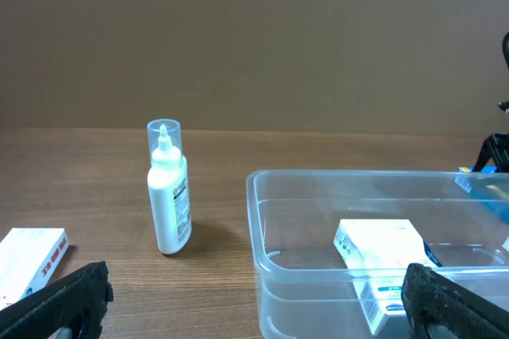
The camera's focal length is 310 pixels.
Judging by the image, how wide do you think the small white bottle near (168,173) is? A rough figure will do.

4 centimetres

